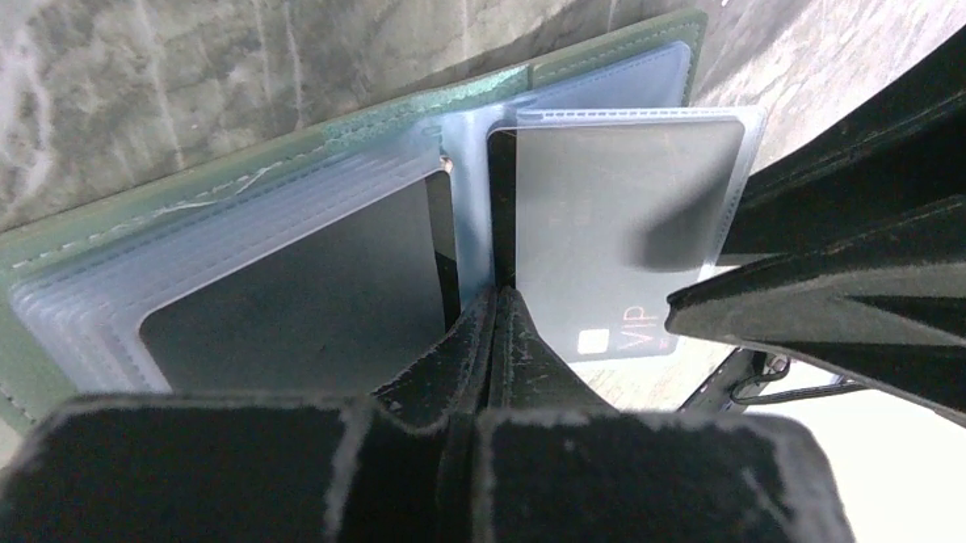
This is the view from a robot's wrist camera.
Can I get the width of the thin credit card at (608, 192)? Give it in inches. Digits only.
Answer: 2
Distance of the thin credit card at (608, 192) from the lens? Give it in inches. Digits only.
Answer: 5
